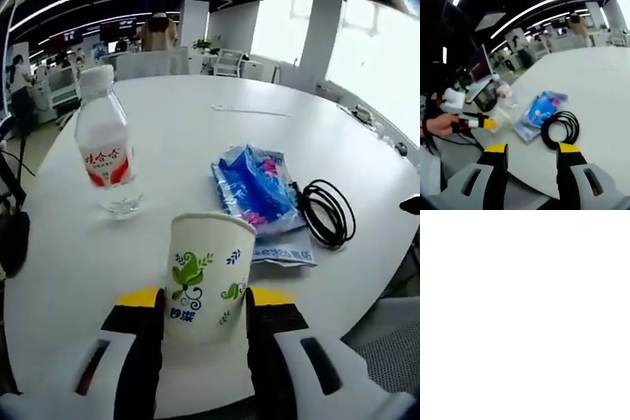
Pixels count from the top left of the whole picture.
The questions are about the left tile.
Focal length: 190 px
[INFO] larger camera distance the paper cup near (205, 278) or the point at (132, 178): the point at (132, 178)
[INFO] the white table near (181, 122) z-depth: 0.400 m
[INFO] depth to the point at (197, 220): 0.110 m
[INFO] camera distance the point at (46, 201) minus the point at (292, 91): -0.727 m
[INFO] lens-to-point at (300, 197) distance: 0.249 m
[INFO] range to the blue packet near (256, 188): 0.235 m
